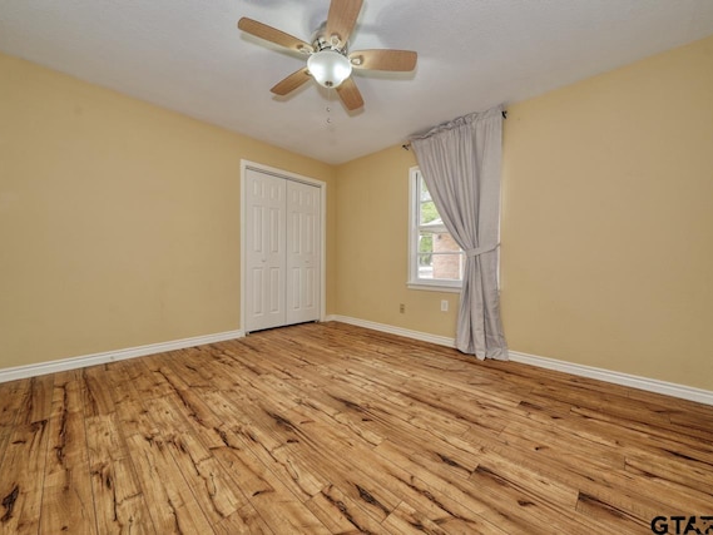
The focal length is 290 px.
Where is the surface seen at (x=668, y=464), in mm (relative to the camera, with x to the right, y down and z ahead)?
(1488, 940, 1404)

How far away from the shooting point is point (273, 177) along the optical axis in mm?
3881

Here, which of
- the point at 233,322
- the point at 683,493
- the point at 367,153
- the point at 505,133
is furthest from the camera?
the point at 367,153

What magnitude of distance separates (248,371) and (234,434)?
3.05 ft

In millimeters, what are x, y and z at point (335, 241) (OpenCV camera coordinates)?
(-353, -428, 4645)

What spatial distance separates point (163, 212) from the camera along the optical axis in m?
2.92

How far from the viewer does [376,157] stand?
4008mm

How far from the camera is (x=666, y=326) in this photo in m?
2.13

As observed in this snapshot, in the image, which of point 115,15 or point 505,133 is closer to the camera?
point 115,15

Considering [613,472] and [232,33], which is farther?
[232,33]

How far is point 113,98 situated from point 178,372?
2.60 meters

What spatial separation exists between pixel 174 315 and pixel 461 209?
3.27 meters

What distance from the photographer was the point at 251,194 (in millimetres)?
3639

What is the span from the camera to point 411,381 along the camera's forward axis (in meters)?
2.31

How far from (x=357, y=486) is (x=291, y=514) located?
11.4 inches

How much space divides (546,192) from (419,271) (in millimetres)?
1562

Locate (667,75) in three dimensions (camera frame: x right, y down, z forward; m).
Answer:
(2.23, -1.38, 2.11)

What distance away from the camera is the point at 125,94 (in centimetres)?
267

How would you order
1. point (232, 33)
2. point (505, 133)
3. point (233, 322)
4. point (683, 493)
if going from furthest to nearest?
point (233, 322), point (505, 133), point (232, 33), point (683, 493)

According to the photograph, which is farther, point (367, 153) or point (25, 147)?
point (367, 153)

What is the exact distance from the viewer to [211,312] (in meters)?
3.30

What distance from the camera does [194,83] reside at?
249cm

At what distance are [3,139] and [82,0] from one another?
1298mm
